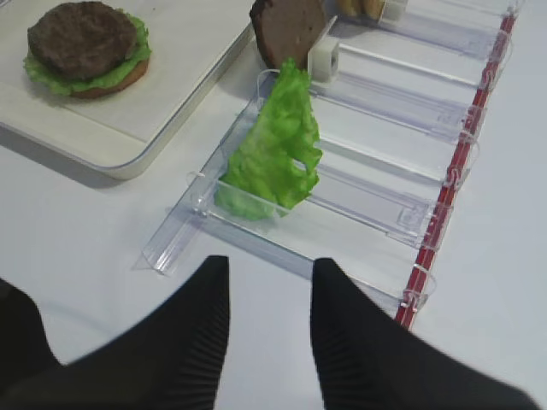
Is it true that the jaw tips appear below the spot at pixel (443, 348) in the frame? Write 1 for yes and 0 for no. 0.
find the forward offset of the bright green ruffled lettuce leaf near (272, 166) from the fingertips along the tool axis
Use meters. 0.166 meters.
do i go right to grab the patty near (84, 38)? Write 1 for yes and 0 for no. 0
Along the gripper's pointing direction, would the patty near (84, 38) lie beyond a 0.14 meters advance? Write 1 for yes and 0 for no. 1
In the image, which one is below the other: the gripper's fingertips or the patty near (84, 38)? The gripper's fingertips.
